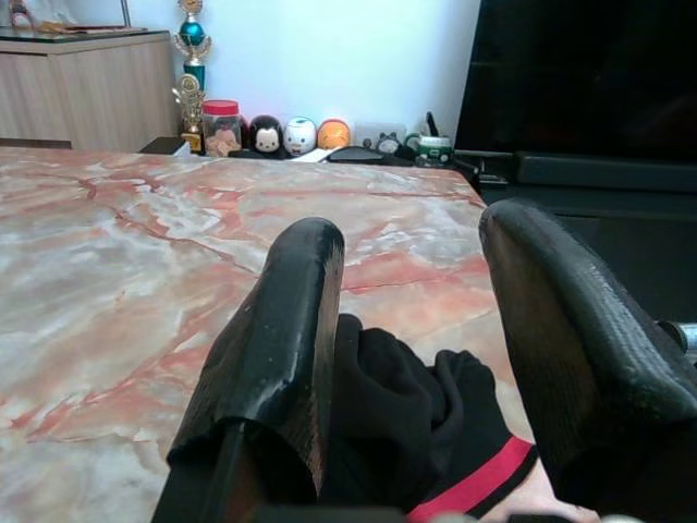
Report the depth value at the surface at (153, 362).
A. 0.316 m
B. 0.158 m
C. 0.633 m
A. 0.316 m
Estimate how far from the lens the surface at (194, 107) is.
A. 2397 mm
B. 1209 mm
B. 1209 mm
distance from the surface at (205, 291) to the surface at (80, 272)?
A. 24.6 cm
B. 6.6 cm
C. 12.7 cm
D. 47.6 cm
C. 12.7 cm
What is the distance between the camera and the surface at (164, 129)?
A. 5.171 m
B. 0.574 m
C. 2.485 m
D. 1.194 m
D. 1.194 m
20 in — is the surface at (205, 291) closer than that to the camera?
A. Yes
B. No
A. Yes
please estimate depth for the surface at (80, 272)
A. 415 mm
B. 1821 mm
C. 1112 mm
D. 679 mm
A. 415 mm
